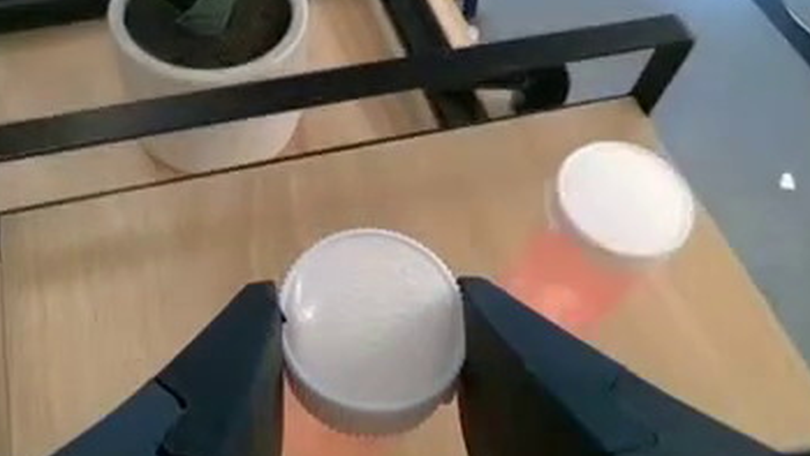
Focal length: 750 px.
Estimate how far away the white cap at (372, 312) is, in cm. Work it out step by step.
Physical span ≈ 2.8 cm
Opposite edges: (368, 229), (378, 432)
Apparent span = √((378 - 368)² + (432 - 229)²) = 203 px
Distance from the camera = focal length × physical span / apparent span = 750 × 2.8 / 203 = 10.3 cm
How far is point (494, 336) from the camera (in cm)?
8.6
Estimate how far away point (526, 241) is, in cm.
20.8
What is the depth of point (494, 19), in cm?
171.4
